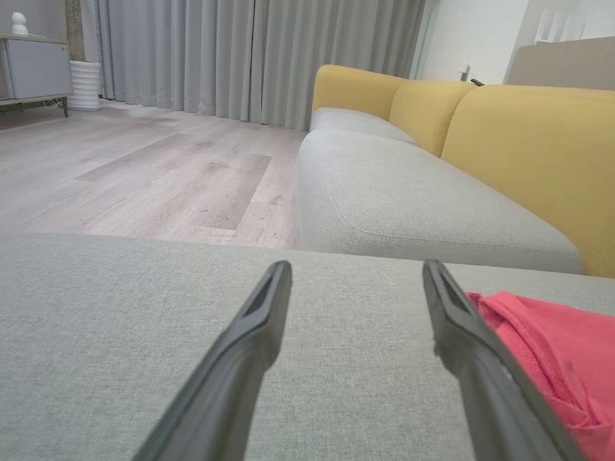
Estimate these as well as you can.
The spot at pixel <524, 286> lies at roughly thirty-six centimetres from the camera.
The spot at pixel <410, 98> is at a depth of two hundred twelve centimetres.
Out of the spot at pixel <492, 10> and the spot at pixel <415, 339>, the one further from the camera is the spot at pixel <492, 10>.
